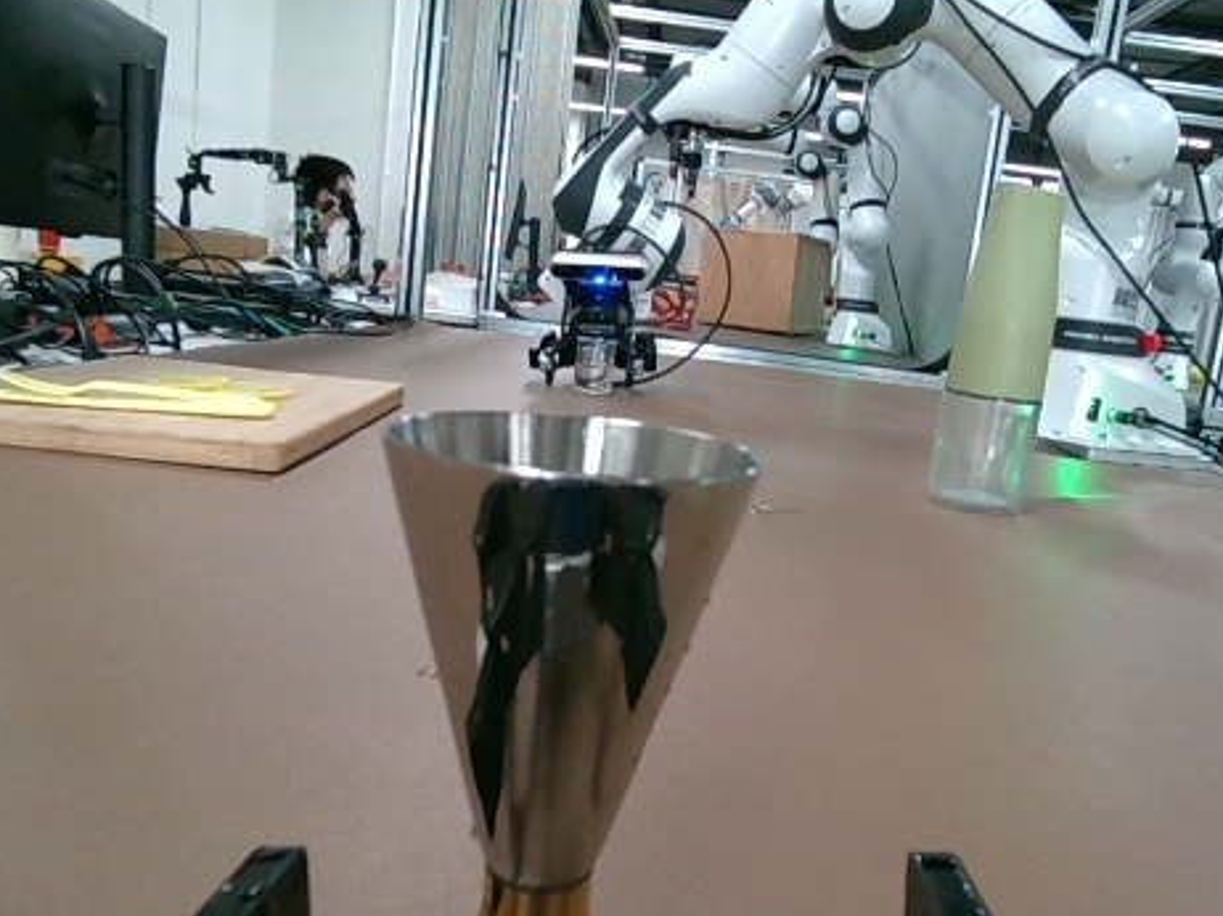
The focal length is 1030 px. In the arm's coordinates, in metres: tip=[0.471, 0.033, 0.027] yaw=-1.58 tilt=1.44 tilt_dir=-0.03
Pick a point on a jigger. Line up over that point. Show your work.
Jigger: pixel (570, 538)
Going straight down, the gripper lands at: (611, 870)
Offset right in the image ≈ -0.008 m
Offset up in the image ≈ -0.042 m (as if seen from straight overhead; perspective puts the point's pixel above the landing spot)
Image right, in the arm's axes = (cos(yaw), sin(yaw)) = (cos(-1.58), sin(-1.58)) = (-0.009, -1.000)
Image up, in the arm's axes = (-sin(yaw), cos(yaw)) = (1.000, -0.009)
Move = offset right · image right + offset up · image up = -0.008 · (-0.009, -1.000) + (-0.042) · (1.000, -0.009) = (-0.042, 0.008) m
Target = tip + move = (0.471, 0.033) + (-0.042, 0.008) = (0.429, 0.041) m
Length of the move = √((-0.042)² + 0.008²) = 0.043 m
Already lined up (within 0.02 m)? 0.043 ≥ 0.02, so no
